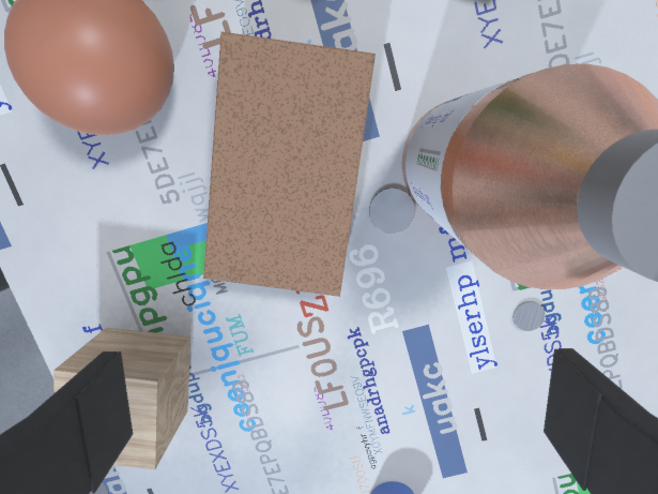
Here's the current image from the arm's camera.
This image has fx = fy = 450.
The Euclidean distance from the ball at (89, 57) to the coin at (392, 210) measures 157 mm.
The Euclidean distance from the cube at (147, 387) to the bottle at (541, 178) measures 201 mm.
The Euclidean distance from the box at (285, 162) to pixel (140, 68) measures 71 mm.
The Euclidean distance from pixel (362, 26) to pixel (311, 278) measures 130 mm.
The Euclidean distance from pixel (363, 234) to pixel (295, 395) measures 110 mm.
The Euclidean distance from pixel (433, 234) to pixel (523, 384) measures 110 mm.
